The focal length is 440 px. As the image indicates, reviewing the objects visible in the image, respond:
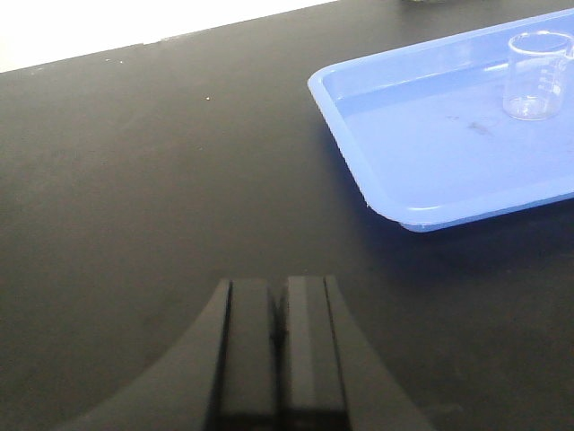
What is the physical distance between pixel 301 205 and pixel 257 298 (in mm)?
239

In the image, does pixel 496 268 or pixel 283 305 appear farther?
pixel 496 268

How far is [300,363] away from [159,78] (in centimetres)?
58.8

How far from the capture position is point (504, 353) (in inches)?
8.70

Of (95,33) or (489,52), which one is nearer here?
(489,52)

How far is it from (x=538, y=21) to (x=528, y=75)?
0.156 metres

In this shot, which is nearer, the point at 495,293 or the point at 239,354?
the point at 239,354

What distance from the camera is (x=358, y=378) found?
0.250 feet

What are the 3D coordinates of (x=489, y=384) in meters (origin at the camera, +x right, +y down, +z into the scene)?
(0.100, 0.089, 0.210)

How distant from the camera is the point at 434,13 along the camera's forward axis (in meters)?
0.626

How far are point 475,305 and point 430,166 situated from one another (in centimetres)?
13.0

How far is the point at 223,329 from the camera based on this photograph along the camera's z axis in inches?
3.54

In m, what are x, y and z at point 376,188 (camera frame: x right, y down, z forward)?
(0.065, -0.005, 0.290)

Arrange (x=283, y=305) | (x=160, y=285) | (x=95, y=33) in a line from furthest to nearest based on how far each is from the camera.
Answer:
(x=95, y=33), (x=160, y=285), (x=283, y=305)

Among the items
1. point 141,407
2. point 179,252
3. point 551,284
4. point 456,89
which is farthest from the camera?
point 456,89

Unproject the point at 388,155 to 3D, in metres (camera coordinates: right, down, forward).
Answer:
(0.092, -0.033, 0.365)

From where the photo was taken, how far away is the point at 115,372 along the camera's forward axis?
0.253 metres

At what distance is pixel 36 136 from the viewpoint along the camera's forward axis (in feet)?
1.743

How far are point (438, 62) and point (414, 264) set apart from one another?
26.7 cm

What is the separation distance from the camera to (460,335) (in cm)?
23.2

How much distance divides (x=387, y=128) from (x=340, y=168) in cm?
6.7

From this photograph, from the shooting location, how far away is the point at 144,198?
15.16 inches

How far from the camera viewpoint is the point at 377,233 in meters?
0.301
